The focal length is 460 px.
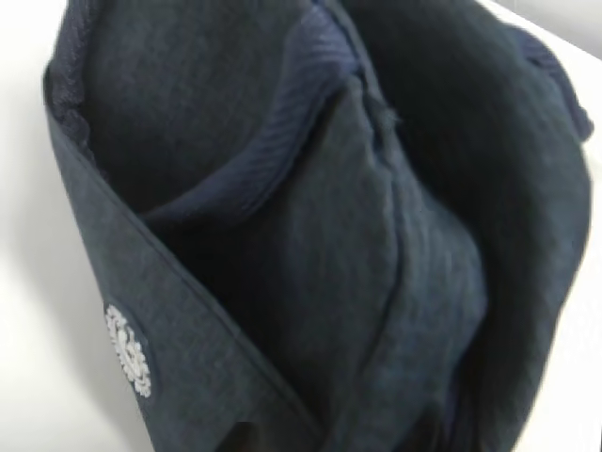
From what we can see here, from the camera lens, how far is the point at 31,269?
257mm

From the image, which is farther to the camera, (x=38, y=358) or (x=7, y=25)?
(x=7, y=25)

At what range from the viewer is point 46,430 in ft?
0.707

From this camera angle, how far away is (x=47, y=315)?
0.804 feet

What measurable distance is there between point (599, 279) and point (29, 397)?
14.76 inches

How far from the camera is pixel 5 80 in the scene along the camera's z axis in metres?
0.330

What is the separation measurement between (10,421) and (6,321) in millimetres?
50

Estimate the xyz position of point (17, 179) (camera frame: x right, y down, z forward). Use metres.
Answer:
(-0.175, -0.019, 0.288)

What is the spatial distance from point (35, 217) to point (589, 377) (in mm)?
356

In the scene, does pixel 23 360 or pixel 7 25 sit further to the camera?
pixel 7 25

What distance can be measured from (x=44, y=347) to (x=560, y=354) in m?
0.306

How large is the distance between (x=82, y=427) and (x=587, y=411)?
0.935ft

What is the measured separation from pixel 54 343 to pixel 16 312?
0.088 feet

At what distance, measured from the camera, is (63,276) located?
258 mm

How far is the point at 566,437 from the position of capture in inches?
10.67

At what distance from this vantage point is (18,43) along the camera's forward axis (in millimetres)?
346

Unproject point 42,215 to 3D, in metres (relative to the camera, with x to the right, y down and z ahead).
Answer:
(-0.153, 0.003, 0.277)

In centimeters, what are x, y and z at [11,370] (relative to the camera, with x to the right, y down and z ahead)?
(-14.1, 7.8, 22.7)

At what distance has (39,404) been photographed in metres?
0.221

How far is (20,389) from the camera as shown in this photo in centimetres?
22.3
